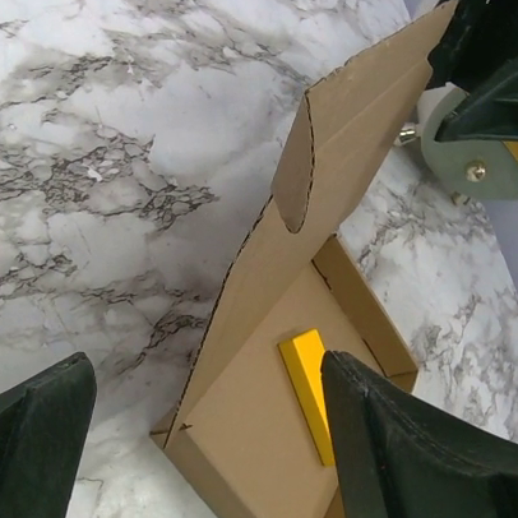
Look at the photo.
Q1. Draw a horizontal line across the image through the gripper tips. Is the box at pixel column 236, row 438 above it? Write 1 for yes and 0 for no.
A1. 0

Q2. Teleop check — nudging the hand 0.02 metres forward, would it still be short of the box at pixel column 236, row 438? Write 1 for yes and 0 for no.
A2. 1

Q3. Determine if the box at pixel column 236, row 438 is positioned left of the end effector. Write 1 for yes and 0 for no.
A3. 0

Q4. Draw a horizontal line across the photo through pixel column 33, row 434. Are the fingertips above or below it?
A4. above

